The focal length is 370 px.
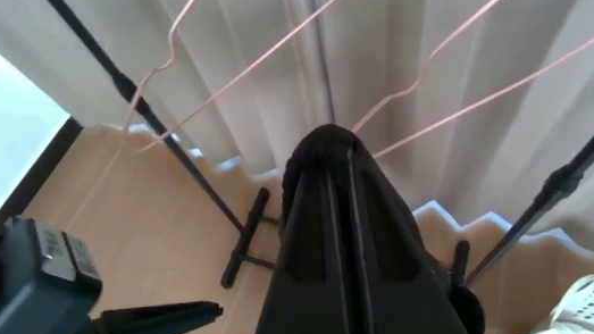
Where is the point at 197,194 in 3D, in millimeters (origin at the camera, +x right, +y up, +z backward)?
(-412, -117, -1562)

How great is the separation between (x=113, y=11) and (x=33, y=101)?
89.9 centimetres

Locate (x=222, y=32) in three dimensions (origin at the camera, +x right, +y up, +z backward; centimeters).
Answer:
(-17.1, 31.2, -88.0)

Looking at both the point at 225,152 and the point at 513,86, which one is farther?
the point at 225,152

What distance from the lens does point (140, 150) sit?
1.699 metres

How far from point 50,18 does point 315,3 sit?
88.0 centimetres

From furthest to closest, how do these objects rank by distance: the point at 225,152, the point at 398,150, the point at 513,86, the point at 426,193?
the point at 225,152 → the point at 426,193 → the point at 398,150 → the point at 513,86

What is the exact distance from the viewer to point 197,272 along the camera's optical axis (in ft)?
4.548

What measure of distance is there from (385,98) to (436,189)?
47.6cm

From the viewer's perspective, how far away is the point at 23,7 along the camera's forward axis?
3.688 feet

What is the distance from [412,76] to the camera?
2.532 ft

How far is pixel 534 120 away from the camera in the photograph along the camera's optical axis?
0.775 m

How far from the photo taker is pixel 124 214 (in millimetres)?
1573

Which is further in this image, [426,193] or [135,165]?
[135,165]

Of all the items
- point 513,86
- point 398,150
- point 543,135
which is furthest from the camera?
point 398,150

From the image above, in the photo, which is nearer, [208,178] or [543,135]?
[543,135]

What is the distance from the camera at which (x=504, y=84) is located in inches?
28.22

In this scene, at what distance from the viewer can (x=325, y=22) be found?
2.349ft

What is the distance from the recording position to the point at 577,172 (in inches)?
17.11

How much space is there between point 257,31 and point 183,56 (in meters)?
0.316

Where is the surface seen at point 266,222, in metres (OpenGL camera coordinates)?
(-0.114, -0.214, -1.435)

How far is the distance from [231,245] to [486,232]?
0.929 m

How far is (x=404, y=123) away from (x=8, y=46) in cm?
139.6
